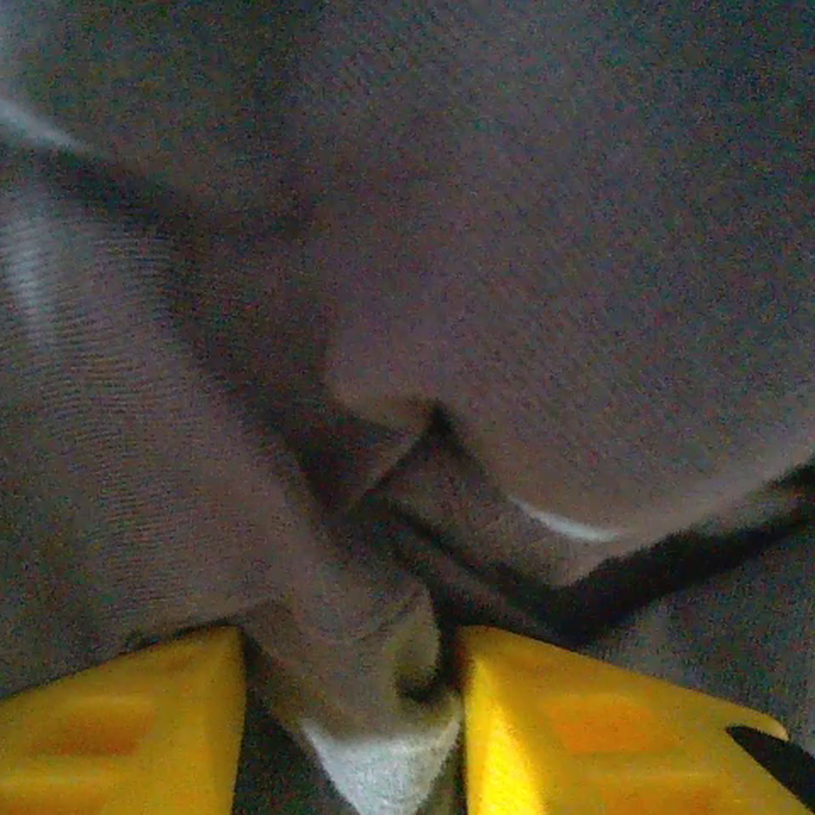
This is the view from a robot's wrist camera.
Am I, at my fingertips, closer than 2.8 centimeters to the pale hem @ x=379, y=747? True or false?
=> true
